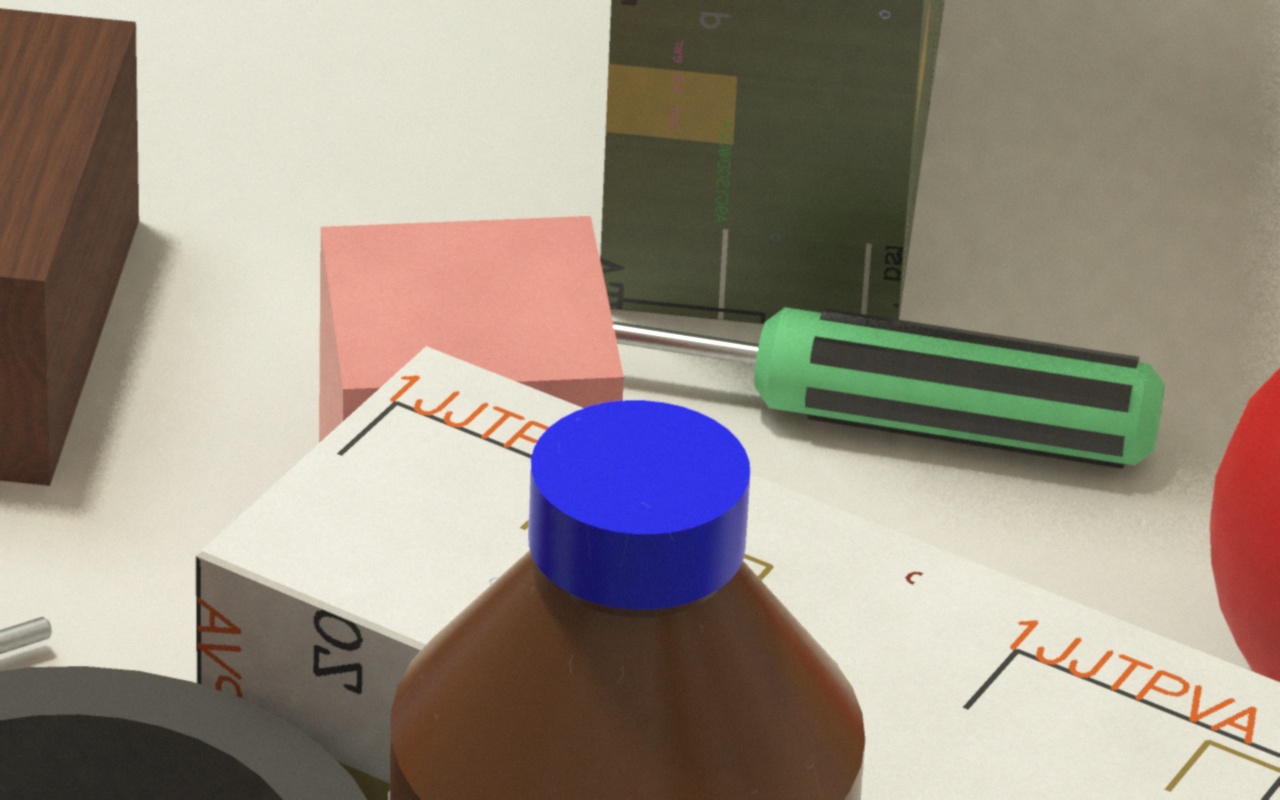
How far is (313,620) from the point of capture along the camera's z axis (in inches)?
35.53

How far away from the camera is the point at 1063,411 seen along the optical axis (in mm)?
1040

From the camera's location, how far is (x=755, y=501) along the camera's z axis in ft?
3.033

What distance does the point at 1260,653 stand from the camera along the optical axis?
0.965 m

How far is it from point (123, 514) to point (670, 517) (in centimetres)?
25.9

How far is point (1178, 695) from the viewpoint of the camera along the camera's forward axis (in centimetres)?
89.0

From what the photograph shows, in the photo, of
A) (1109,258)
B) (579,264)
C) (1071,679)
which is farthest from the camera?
(1109,258)

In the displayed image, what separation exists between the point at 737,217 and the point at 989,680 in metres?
0.195

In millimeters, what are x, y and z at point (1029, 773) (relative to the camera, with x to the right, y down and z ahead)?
(58, 56, 874)

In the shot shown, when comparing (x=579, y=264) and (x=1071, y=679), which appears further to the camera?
(x=579, y=264)

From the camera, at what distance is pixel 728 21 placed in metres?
1.042

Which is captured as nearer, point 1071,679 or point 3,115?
point 1071,679

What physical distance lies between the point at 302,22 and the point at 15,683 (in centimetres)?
27.1

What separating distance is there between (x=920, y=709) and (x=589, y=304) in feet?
0.471

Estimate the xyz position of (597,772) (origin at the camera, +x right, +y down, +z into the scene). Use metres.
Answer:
(-0.006, 0.051, 0.797)

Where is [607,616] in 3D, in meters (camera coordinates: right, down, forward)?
(-0.004, 0.029, 0.796)

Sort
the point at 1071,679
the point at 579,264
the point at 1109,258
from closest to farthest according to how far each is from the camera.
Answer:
the point at 1071,679, the point at 579,264, the point at 1109,258

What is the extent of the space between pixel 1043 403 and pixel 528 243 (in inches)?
3.86

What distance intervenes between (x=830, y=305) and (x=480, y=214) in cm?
7.4

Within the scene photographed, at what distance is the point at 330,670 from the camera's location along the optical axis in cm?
90.6

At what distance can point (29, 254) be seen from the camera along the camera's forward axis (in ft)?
3.326

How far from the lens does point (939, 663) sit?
0.894 meters
